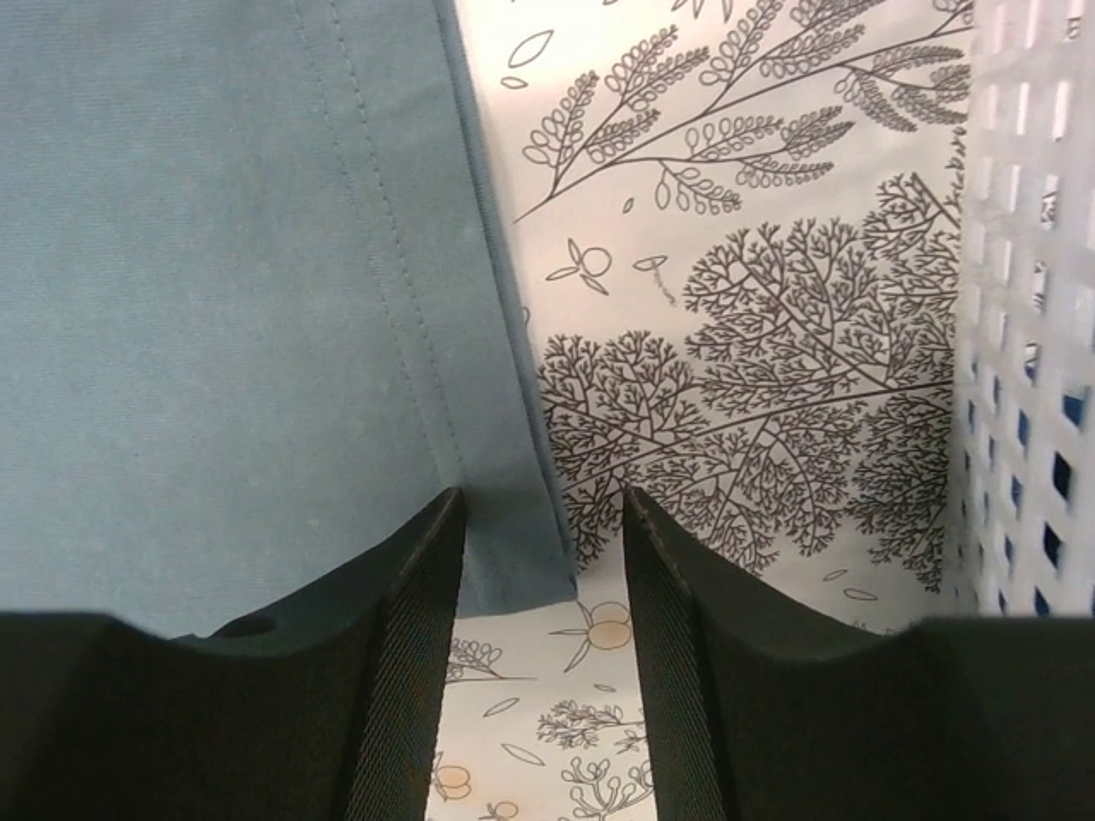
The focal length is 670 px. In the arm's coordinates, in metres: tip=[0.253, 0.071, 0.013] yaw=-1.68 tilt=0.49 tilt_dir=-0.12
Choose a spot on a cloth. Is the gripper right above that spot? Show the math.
Cloth: at (257, 341)
Going straight down, the gripper lands at: (541, 494)
Offset right in the image: about -0.059 m
Offset up in the image: about 0.036 m
Image right, in the arm's axes = (cos(yaw), sin(yaw)) = (cos(-1.68), sin(-1.68)) = (-0.109, -0.994)
Image up, in the arm's axes = (-sin(yaw), cos(yaw)) = (0.994, -0.109)
Move = offset right * image right + offset up * image up = -0.059 * (-0.109, -0.994) + 0.036 * (0.994, -0.109) = (0.042, 0.055) m
New position = tip + move = (0.253, 0.071) + (0.042, 0.055) = (0.295, 0.126) m
Length of the move = sqrt(0.042^2 + 0.055^2) = 0.069 m
Lined up (within 0.02 m)? 0.069 >= 0.02, so no
